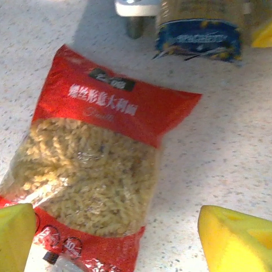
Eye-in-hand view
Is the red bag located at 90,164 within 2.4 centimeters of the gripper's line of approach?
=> no
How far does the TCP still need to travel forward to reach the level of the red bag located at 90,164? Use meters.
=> The red bag located at 90,164: 0.115 meters.
